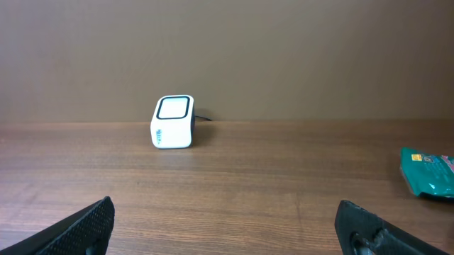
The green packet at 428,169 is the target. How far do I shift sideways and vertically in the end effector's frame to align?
To center the green packet at 428,169 on the tool axis, the gripper moves 31.7 centimetres to the right and 13.8 centimetres down.
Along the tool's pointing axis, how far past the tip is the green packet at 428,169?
About 22.7 centimetres.
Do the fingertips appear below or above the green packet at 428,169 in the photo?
In the photo, the fingertips are below the green packet at 428,169.
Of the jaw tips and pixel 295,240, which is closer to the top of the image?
The jaw tips are closer to the top edge than pixel 295,240.
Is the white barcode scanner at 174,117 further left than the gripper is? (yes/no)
yes
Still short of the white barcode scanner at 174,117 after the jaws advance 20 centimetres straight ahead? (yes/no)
yes
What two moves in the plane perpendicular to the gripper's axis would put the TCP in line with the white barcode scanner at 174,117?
Move 11.6 centimetres to the left and 12.5 centimetres down.
